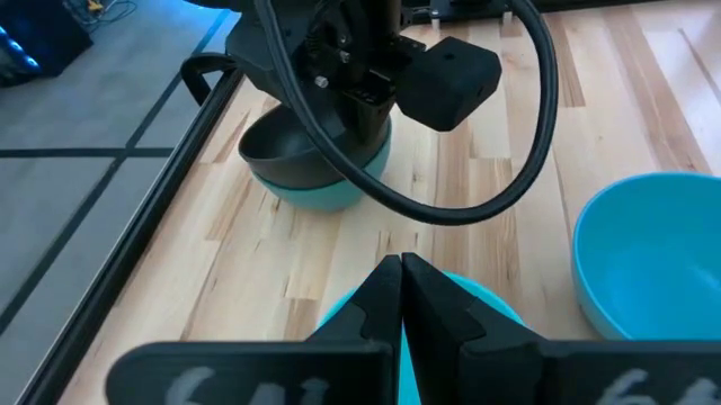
[INFO] jaw tip to the teal-green bowl at (328, 195) distance: 25.0 cm
